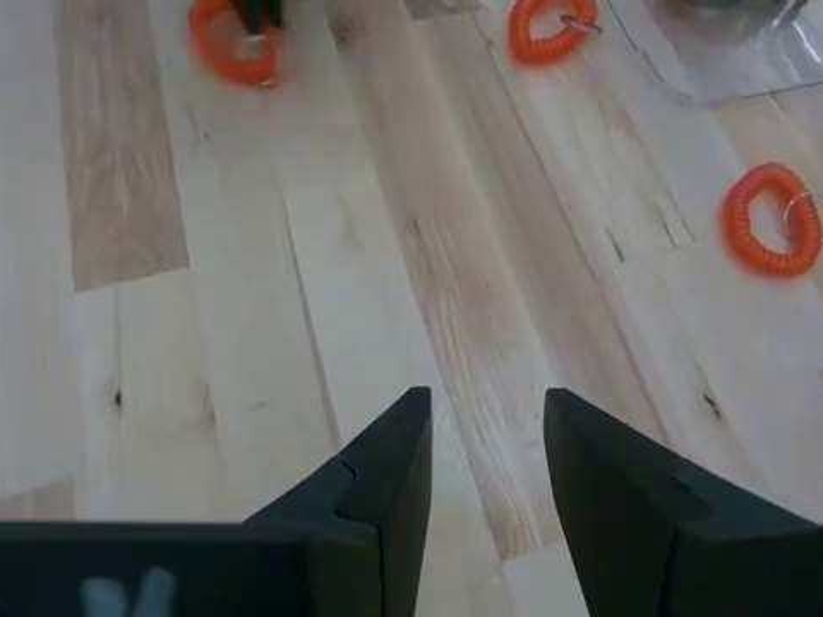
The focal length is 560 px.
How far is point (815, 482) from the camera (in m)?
0.21
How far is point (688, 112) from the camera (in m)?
0.28
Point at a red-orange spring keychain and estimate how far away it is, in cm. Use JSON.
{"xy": [770, 177], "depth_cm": 26.2}
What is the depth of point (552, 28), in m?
0.30
